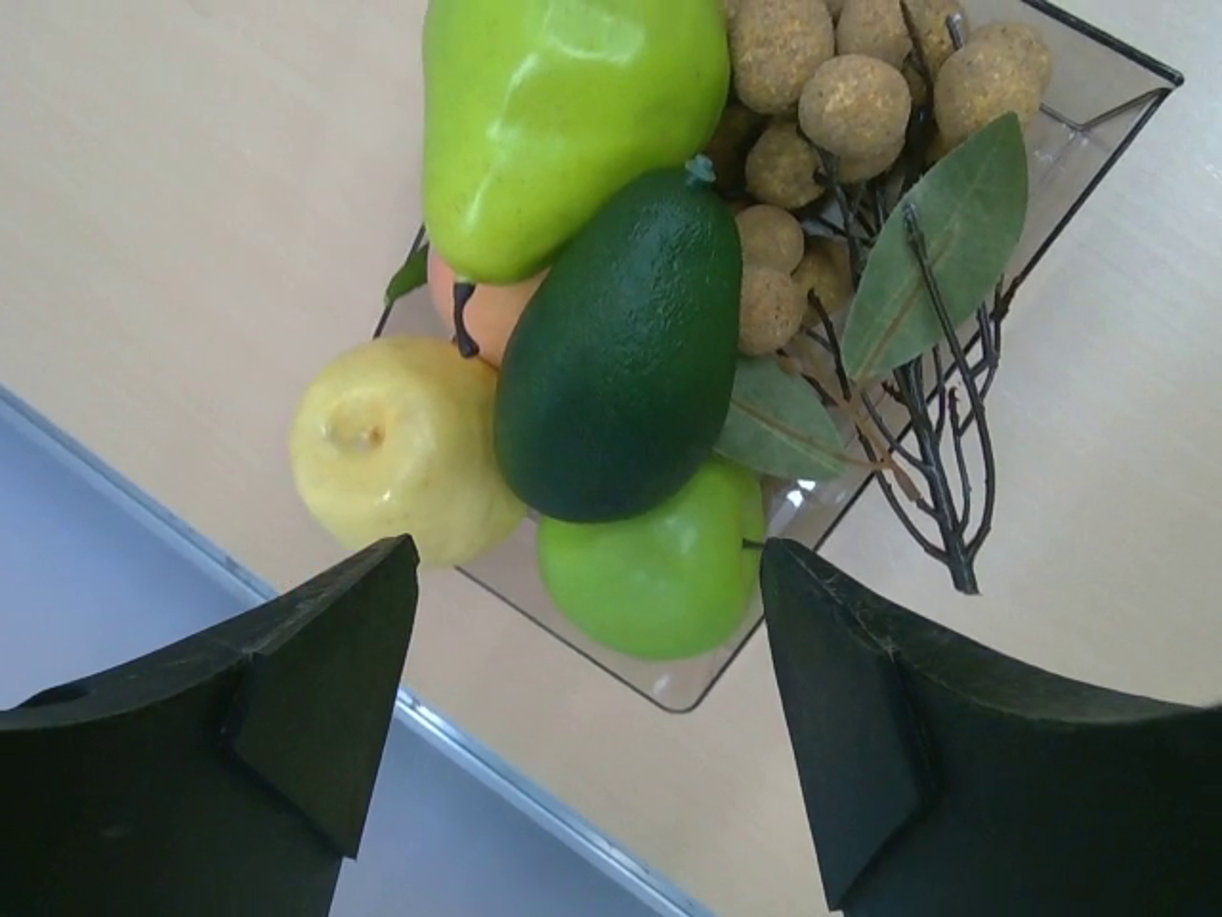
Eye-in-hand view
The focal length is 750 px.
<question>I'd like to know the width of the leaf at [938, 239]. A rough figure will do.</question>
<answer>3 centimeters</answer>
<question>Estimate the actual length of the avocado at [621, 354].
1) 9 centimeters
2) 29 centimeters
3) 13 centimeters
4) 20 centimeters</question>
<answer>1</answer>
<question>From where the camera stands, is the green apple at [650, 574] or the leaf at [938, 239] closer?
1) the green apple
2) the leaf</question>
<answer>2</answer>
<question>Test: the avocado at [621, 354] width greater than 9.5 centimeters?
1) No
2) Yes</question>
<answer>1</answer>
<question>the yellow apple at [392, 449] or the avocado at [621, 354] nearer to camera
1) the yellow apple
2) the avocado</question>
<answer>2</answer>
